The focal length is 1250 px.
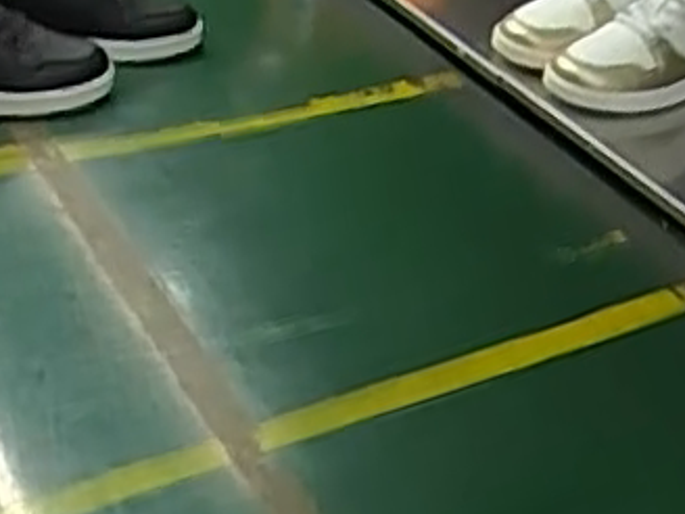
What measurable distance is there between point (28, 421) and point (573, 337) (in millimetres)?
352

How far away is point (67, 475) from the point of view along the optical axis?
2.329ft

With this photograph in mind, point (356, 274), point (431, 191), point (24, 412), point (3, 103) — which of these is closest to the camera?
point (24, 412)

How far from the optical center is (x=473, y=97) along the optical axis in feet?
3.735

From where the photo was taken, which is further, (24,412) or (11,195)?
(11,195)

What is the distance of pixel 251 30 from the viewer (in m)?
1.324

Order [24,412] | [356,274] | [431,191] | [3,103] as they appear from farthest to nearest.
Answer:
[3,103], [431,191], [356,274], [24,412]

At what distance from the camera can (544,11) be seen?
115.2cm

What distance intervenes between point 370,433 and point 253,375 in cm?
8.6

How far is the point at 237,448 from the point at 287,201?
24.7cm

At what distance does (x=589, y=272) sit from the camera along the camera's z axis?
35.40 inches

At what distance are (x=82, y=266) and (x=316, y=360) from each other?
18.8cm

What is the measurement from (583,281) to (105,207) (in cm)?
35.8

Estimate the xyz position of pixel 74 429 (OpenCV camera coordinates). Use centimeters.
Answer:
(-15.7, 10.1, 75.1)

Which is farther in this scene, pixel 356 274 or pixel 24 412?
pixel 356 274

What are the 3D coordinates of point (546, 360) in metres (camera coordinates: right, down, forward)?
(0.134, 0.068, 0.820)

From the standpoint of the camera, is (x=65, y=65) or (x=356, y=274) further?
(x=65, y=65)

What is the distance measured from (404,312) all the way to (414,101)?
347mm

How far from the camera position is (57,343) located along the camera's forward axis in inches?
31.67

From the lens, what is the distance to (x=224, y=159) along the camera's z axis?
98.2 centimetres

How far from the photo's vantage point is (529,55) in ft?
3.720

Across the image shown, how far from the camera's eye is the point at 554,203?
38.30 inches

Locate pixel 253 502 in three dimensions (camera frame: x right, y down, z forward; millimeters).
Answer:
(-48, 134, 687)
